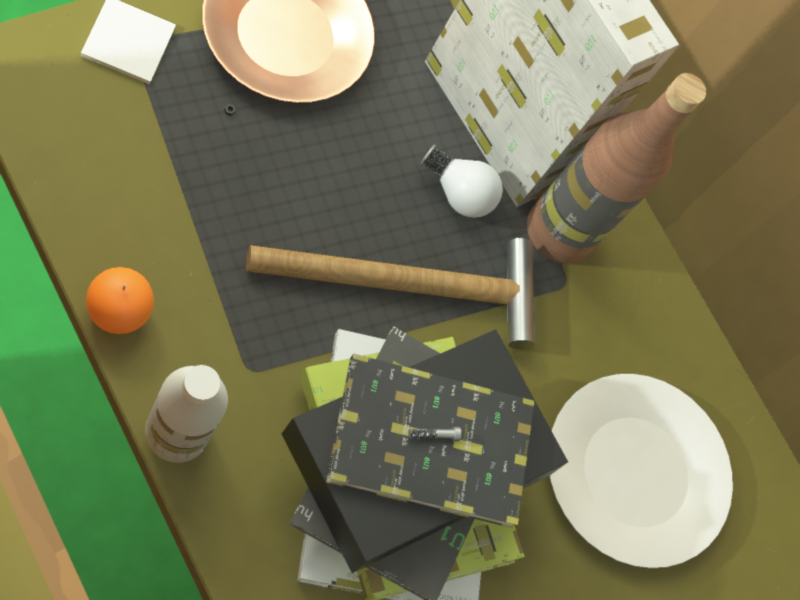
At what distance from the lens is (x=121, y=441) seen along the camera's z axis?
2270 millimetres

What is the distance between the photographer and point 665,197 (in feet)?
6.734

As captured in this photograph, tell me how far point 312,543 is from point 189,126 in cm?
43.5

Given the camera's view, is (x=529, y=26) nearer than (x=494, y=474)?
No

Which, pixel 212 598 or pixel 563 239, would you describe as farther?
pixel 563 239

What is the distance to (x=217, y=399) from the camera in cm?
129.1

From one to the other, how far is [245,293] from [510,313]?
10.40 inches

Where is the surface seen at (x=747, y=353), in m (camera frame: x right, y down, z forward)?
(0.460, 0.071, 2.018)

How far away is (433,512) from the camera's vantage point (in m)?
1.327

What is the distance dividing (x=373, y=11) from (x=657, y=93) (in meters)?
0.515

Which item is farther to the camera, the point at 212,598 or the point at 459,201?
the point at 459,201

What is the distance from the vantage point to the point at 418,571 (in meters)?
1.354

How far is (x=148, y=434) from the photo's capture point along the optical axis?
4.489ft

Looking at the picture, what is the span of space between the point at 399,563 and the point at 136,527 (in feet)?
3.158

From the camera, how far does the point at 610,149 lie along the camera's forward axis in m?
1.400

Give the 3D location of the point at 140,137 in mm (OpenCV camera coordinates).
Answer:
(-254, -159, 1493)

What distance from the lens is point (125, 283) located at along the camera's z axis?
54.05 inches

